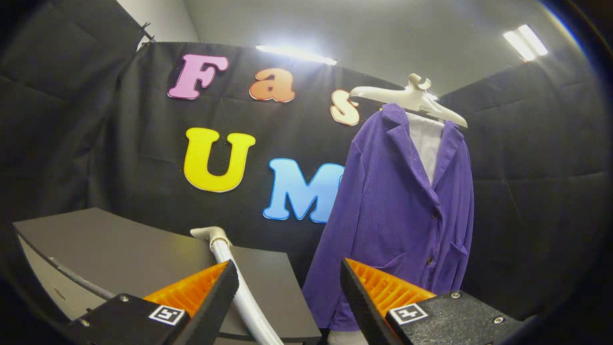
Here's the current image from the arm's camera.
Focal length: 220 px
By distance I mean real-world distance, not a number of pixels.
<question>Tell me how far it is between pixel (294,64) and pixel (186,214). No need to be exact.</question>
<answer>1026 mm</answer>
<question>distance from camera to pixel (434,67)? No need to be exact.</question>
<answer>2191 mm</answer>
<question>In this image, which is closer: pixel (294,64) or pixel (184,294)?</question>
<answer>pixel (184,294)</answer>
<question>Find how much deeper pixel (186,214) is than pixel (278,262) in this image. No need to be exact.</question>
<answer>414 mm</answer>
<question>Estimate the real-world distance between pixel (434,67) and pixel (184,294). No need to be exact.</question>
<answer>3201 mm</answer>
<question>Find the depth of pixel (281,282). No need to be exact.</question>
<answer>305 mm</answer>
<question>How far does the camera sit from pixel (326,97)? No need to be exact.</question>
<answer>1070 mm</answer>
